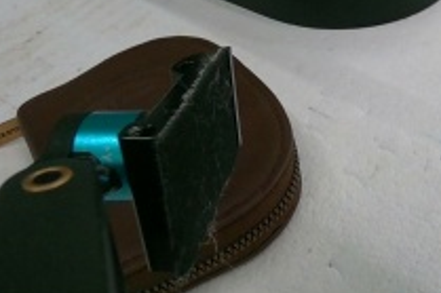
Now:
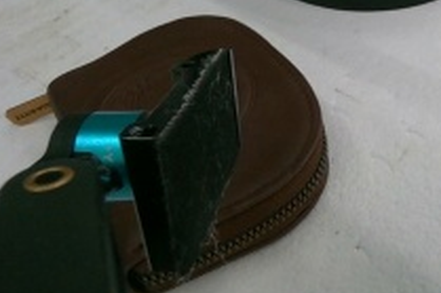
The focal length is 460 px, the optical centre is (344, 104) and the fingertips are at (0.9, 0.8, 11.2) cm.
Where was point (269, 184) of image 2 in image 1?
[239, 204]
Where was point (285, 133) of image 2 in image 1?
[258, 151]
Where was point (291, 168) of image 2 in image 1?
[262, 187]
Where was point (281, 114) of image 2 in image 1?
[254, 132]
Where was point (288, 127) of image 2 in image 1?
[260, 145]
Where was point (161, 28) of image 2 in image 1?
[134, 49]
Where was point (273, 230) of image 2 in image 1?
[245, 251]
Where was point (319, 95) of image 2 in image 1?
[291, 114]
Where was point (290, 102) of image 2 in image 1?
[263, 119]
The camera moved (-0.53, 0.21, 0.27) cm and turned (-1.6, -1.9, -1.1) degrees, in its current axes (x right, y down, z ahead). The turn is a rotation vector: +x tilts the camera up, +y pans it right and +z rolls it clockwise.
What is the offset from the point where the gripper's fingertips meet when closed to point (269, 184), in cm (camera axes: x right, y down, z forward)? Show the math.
In image 1: (239, 204)
Lens distortion: small
With the camera's turn undone = (239, 204) rotated by (1.6, 1.9, 1.1) degrees = (254, 188)
Parallax in x = 254 - 269 = -15 px
Pixels from centre = 254 - 344 = -90 px
Depth = (focal length * move right - pixels from centre * move ahead) / parallax = (460 * (-0.53) - (-90) * 0.27) / (-15) = (-243.8 - (-24.3)) / (-15) = -219.5 / (-15) = 14.6 cm
Right of the camera = (x - centre x) * depth / focal length = (269 - 344) * 14.6 / 460 = -2.4 cm
Down from the camera = (y - centre y) * depth / focal length = (184 - 104) * 14.6 / 460 = 2.5 cm
From the fingertips = (right, down, depth) - fingertips = (-2.4, 2.5, 14.6) - (0.9, 0.8, 11.2) = (-3.3, 1.7, 3.4) cm
Would closing now pinch that exact spot? no
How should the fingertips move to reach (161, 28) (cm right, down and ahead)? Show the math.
In image 1: (134, 49)
Lens distortion: small
With the camera's turn undone = (134, 49) rotated by (1.6, 1.9, 1.1) degrees = (153, 33)
Parallax in x = 153 - 161 = -8 px, too small to triangulate
Estimated depth: about 19.9 cm
Right of the camera = (x - centre x) * depth / focal length = (161 - 344) * 19.9 / 460 = -7.9 cm
Down from the camera = (y - centre y) * depth / focal length = (28 - 104) * 19.9 / 460 = -3.3 cm
From the fingertips = (right, down, depth) - fingertips = (-7.9, -3.3, 19.9) - (0.9, 0.8, 11.2) = (-8.8, -4.1, 8.7) cm
Would closing now pinch that exact spot? no
